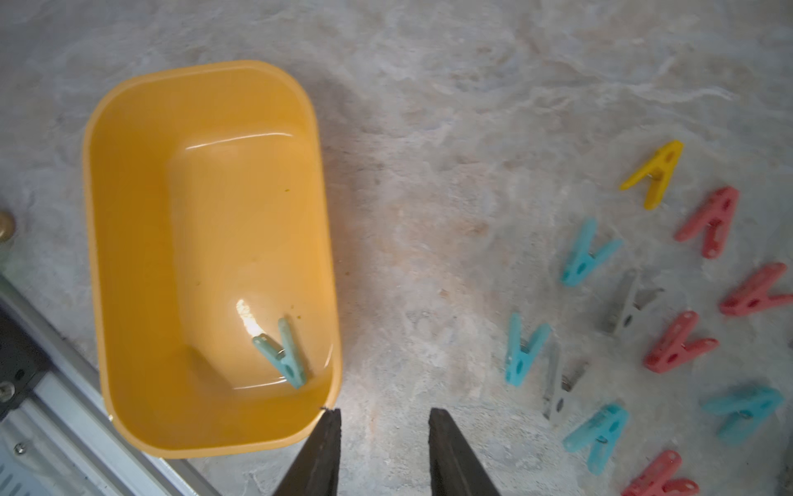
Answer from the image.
Q1. To put the red clothespin @ <714, 214> at the image centre by turning the camera, should the camera turn right or left?
A1. right

Q2. Does a band rising from the image's bottom edge touch the red peg @ <665, 462> before it touches the red clothespin @ <714, 214>?
A2. yes

Q3. With y measured downward from the top of the image, whose center has the lower y number, the red clothespin @ <714, 214> or the red peg @ <665, 462>?
A3. the red clothespin

Q4. After a horizontal flip (left swapped with right), which half of the image would the teal clothespin @ <582, 262> be in, left or right?
A4. left

Q5. Panning a tight window horizontally from the teal clothespin @ <582, 262> toward the red clothespin @ <714, 214>: is that a pan to the left or right?
A5. right

